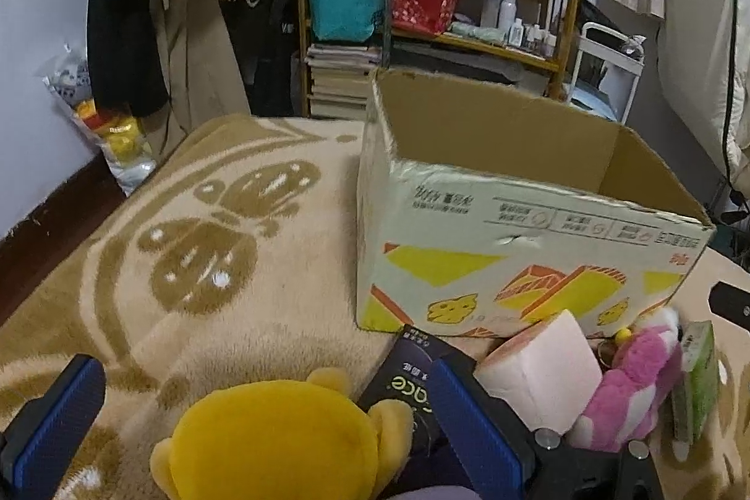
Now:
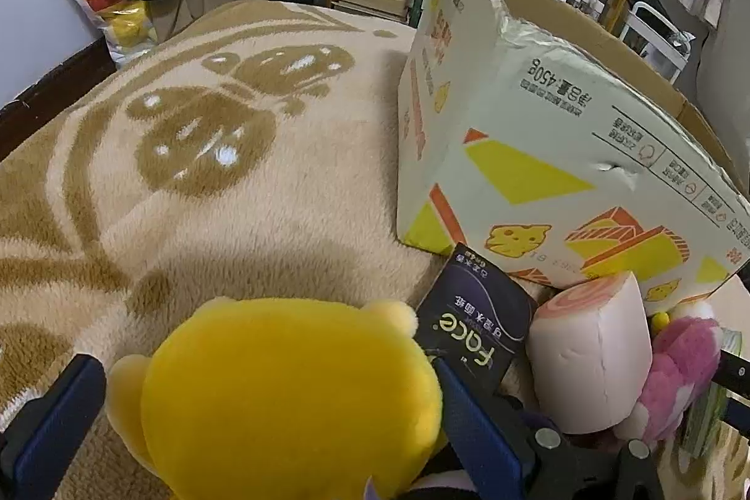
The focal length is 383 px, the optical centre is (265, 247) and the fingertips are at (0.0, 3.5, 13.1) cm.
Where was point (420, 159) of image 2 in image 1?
[364, 262]
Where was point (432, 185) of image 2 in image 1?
[371, 285]
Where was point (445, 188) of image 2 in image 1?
[381, 286]
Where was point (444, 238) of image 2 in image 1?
[394, 320]
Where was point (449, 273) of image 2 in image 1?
[398, 347]
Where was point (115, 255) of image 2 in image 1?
[145, 364]
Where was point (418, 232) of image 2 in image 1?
[372, 320]
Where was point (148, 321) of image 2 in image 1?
[176, 411]
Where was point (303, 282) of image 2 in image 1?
[287, 369]
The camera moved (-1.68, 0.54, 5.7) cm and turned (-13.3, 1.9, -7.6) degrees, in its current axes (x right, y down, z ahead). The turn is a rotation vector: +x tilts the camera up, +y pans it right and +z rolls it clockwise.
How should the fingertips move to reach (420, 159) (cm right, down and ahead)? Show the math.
Match in image 1: (364, 262)
Lens distortion: too large to triangulate
Estimated depth ~ 15.2 cm
Right of the camera ~ 6.6 cm
Down from the camera ~ -3.8 cm
Offset = (right, down, depth) - fingertips = (6.6, -3.8, 15.2) - (0.0, 3.5, 13.1) = (6.6, -7.3, 2.1) cm
Would the fingertips close on that exact spot? no
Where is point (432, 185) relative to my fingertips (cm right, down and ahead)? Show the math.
Match in image 1: (371, 285)
Lens distortion: too large to triangulate
Estimated depth ~ 13.8 cm
Right of the camera ~ 6.5 cm
Down from the camera ~ -2.4 cm
Offset = (right, down, depth) - fingertips = (6.5, -2.4, 13.8) - (0.0, 3.5, 13.1) = (6.5, -5.9, 0.7) cm
Would the fingertips close on that exact spot? no
